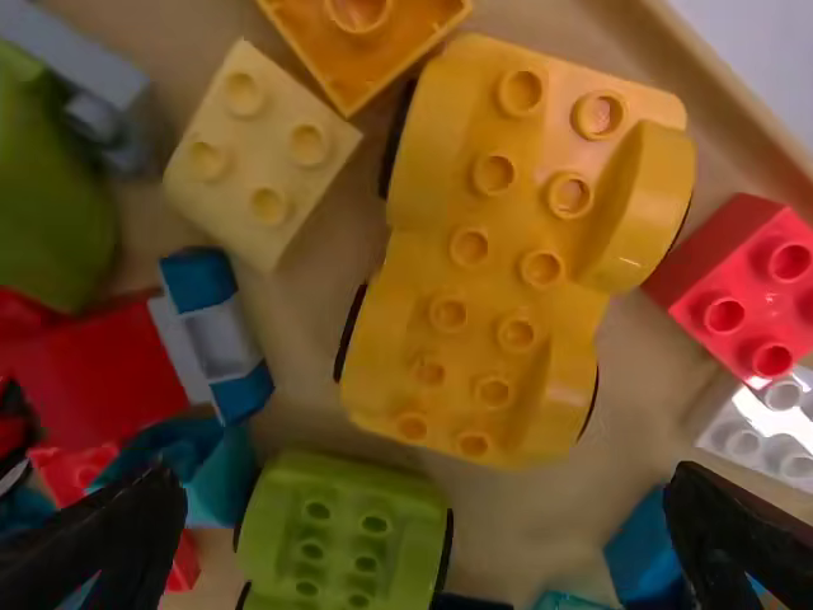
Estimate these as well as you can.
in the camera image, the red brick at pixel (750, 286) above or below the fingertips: above
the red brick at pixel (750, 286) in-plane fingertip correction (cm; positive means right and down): [7.2, -3.0]
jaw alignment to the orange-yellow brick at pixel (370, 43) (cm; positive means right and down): [-1.0, -7.7]
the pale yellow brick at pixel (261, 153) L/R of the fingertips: left
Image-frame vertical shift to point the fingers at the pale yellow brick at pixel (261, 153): up
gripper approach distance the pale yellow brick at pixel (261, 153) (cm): 4.2
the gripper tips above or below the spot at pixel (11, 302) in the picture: below
